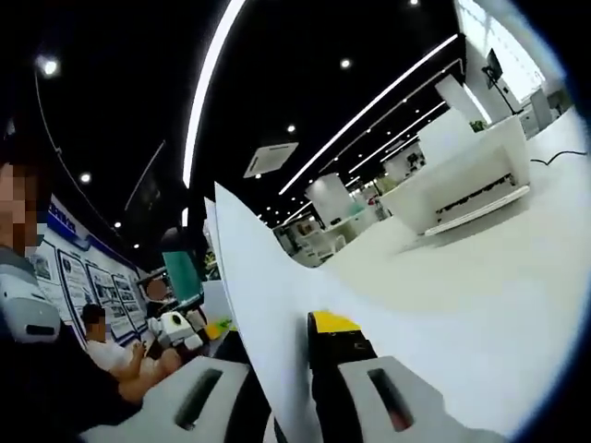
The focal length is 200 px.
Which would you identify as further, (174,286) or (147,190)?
(147,190)

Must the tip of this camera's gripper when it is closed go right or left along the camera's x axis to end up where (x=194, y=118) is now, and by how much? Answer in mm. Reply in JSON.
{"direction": "left", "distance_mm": 1114}

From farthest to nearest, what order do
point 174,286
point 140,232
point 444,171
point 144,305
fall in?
point 144,305
point 140,232
point 174,286
point 444,171

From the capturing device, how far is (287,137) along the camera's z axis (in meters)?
3.414

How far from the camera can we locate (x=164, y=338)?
26.7 cm

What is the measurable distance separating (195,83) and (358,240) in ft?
6.407

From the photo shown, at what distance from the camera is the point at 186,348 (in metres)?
0.276

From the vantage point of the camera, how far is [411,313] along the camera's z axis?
0.200 meters

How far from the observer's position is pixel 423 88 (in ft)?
11.195

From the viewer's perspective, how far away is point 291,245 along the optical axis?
17.805ft

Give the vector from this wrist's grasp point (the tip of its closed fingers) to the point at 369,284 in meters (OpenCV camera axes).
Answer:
(0.148, 0.072, 0.249)

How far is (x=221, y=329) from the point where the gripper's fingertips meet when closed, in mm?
256

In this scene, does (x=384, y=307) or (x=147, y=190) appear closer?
(x=384, y=307)

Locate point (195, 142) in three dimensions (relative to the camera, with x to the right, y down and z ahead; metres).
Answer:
(-1.252, -1.036, 2.068)

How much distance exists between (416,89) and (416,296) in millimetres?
5747

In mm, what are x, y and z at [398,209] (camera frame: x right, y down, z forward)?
(257, -36, 434)

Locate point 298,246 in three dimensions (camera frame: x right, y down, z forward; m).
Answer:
(0.112, 0.621, 5.409)

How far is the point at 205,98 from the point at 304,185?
444.6cm

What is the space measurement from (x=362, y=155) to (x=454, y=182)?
6.165m

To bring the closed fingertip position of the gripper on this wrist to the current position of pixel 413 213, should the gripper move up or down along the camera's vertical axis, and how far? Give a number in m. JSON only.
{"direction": "up", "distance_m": 0.082}

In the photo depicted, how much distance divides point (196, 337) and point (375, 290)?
13.80 inches

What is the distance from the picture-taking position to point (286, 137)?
339.4 centimetres

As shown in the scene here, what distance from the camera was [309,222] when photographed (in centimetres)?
559.8

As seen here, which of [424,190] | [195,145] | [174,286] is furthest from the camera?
[195,145]

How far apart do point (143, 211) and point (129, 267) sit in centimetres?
448.0

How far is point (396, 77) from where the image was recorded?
254.3cm

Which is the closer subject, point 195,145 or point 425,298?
point 425,298
